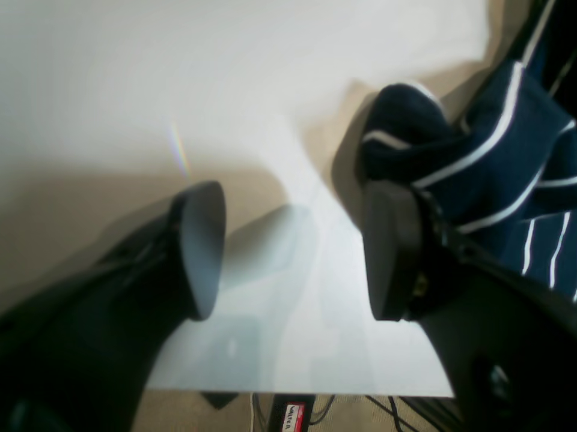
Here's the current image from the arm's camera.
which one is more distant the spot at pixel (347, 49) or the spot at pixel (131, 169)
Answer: spot at pixel (347, 49)
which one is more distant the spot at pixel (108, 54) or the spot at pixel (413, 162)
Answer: spot at pixel (413, 162)
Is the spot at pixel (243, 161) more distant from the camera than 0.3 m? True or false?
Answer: false
